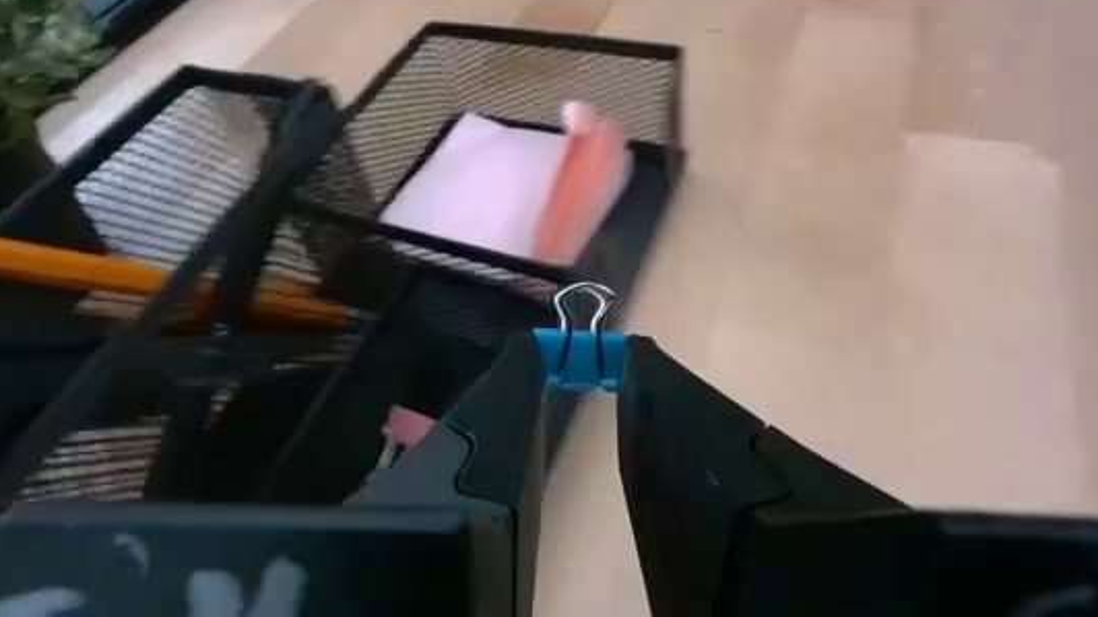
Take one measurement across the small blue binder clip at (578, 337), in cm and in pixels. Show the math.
Actual span ≈ 1.4 cm
Opposite edges: (535, 337), (626, 337)
Apparent span = 626 - 535 = 91 px
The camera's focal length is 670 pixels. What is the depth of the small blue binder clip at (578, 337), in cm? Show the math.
Distance from the camera = focal length · actual span / apparent span = 670 · 1.4 / 91 = 10.3 cm
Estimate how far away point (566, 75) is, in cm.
24.8
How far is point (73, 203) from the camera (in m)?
0.15
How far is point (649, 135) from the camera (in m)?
0.24
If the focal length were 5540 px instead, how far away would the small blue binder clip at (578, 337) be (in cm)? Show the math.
Distance from the camera = focal length · actual span / apparent span = 5540 · 1.4 / 91 = 85.2 cm
